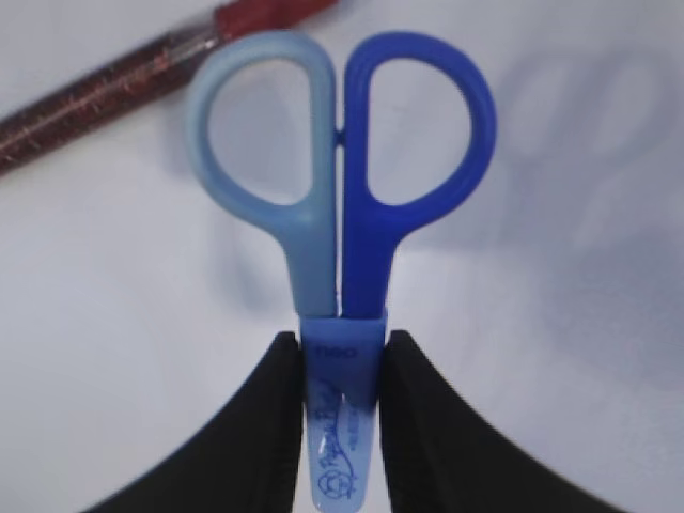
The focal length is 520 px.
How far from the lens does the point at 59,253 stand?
0.586 ft

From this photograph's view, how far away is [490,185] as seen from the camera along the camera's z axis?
0.162 meters

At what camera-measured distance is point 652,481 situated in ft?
0.618

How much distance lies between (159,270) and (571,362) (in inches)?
5.59

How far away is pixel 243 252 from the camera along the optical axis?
17.4cm

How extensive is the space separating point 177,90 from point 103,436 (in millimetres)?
132

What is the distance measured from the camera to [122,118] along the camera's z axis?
0.164m

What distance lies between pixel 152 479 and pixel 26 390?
16.2 centimetres

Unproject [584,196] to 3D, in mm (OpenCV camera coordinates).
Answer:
(73, -12, 161)

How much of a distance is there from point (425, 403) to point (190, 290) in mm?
115

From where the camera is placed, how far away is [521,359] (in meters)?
0.179

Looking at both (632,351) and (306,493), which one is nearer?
(632,351)

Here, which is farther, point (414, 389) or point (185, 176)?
point (185, 176)

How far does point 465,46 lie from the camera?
0.150m

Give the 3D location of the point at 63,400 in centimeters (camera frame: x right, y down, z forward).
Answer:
(-10.4, 6.1, 19.5)

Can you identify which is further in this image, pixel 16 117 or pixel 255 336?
pixel 255 336

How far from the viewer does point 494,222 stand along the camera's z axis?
0.165 m
